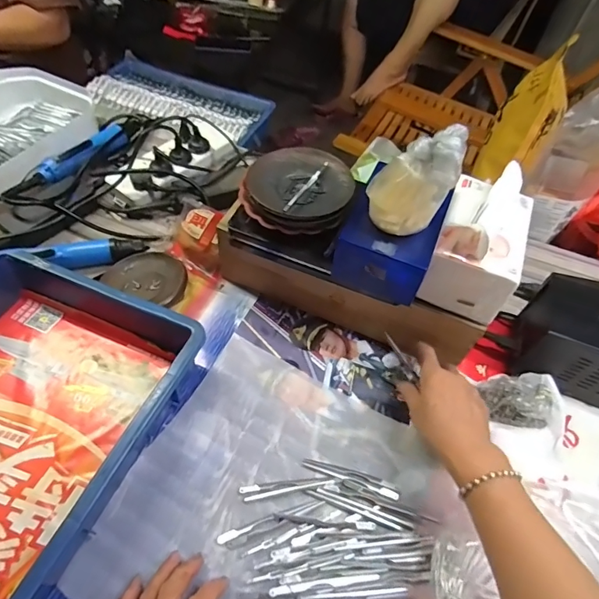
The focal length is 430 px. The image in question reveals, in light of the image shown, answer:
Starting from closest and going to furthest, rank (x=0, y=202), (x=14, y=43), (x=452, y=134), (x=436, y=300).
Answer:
(x=452, y=134) → (x=436, y=300) → (x=0, y=202) → (x=14, y=43)

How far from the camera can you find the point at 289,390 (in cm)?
52.0

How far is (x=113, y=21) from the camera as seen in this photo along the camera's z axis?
1.389 m

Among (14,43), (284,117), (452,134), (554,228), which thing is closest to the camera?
(452,134)

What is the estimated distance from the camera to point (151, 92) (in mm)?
1111

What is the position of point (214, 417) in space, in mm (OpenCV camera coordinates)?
(-98, 136, 491)

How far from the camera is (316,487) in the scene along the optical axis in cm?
45.1

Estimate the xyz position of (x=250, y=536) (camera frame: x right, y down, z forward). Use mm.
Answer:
(-49, 233, 415)

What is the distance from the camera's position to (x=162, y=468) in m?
0.450

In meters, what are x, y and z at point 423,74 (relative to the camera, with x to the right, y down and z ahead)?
(0.606, -1.101, 2.163)

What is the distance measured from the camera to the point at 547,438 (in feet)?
1.678

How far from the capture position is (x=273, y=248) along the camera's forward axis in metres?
0.506

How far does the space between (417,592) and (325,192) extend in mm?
413

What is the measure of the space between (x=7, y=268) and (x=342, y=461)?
0.461 meters

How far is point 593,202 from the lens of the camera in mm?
716

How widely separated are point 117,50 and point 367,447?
150.6 centimetres

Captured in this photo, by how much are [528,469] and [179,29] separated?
1.521 m

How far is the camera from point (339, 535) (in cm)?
42.2

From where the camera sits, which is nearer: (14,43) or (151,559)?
(151,559)

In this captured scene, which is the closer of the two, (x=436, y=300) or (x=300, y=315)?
(x=436, y=300)

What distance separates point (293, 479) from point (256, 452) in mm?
51

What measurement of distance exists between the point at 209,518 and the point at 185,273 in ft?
0.995

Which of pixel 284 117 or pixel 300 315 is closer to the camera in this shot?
pixel 300 315
